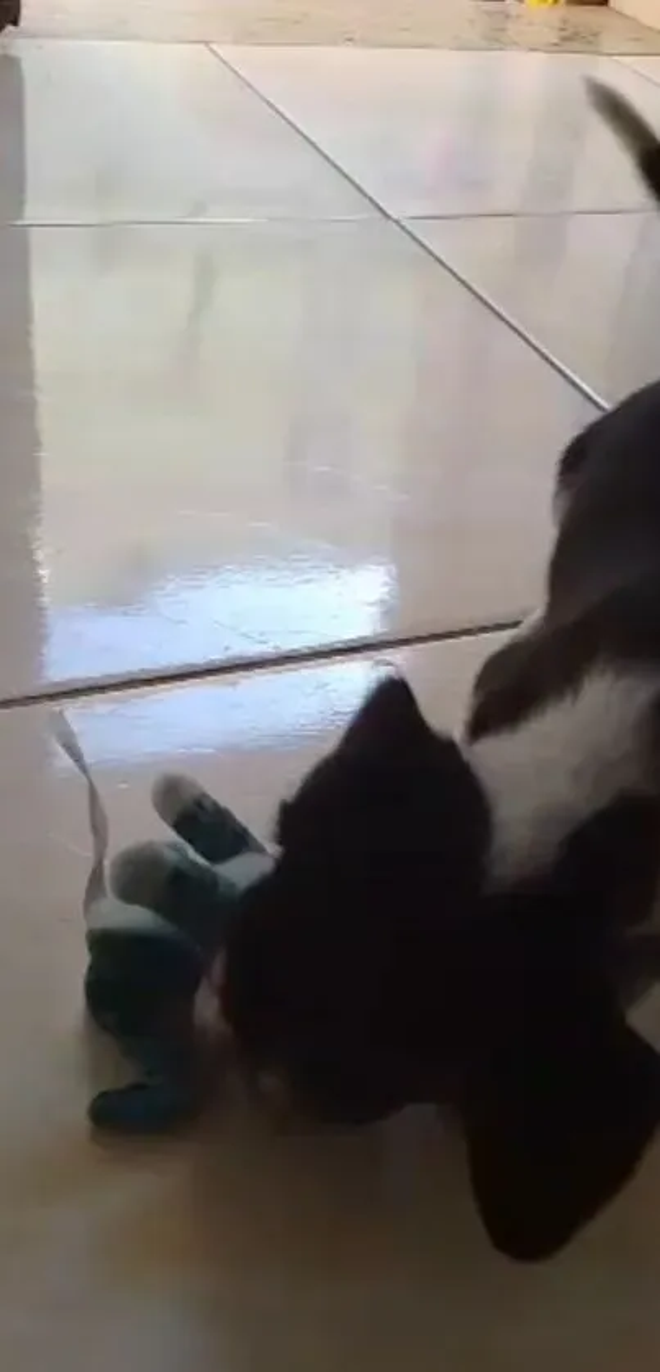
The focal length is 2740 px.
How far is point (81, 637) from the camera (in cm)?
141.8
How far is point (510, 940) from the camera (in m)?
1.031
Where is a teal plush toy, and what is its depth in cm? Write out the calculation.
Pixel: (159, 942)
Edge pixels: (143, 1132), (172, 775)
Apparent size = √((172 - 143)² + (1132 - 775)²) = 358 px
Physical size ≈ 15.0 cm
Depth = focal length · physical size / apparent size = 2740 · 15.0 / 358 = 114.8 cm
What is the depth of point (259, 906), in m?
1.052
